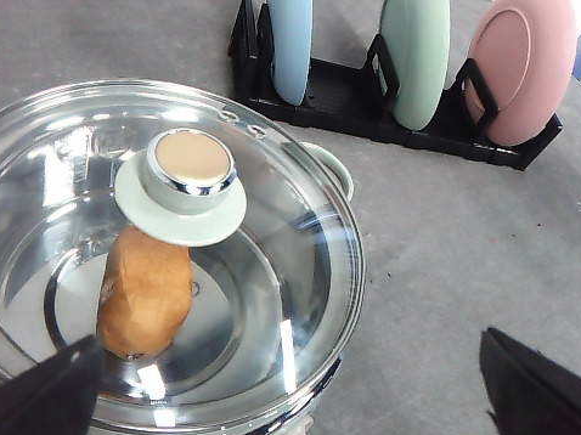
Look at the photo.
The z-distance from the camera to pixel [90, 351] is 11.6 centimeters.
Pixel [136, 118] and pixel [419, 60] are 34.0 centimeters apart.
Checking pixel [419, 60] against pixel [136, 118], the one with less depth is pixel [136, 118].
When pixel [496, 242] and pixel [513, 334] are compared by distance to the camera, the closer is pixel [513, 334].
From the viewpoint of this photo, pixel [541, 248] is 65.5 centimeters away.
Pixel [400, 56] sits 64.0 centimeters from the camera.
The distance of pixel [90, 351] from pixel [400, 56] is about 59.1 centimeters.
